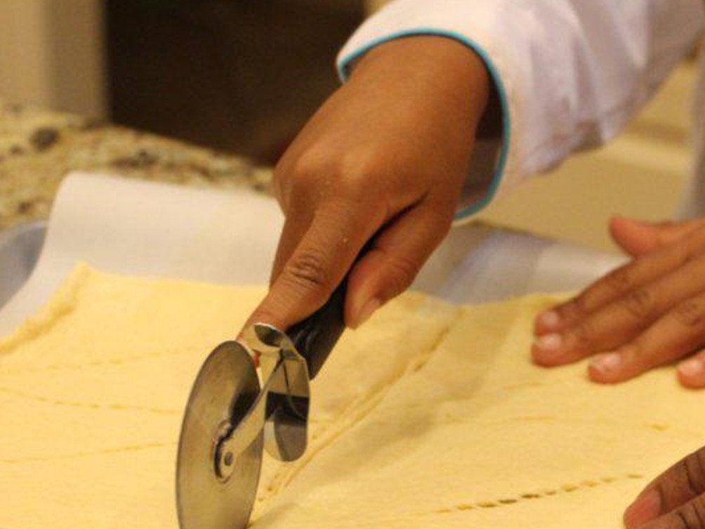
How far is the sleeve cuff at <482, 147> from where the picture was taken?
721 millimeters
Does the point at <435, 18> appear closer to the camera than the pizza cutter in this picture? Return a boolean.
false
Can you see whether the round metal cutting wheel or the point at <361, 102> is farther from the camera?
the point at <361, 102>
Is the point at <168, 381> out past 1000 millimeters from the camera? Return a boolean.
false
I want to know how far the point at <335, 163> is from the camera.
598 millimeters
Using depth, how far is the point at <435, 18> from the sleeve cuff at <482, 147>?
64 millimeters
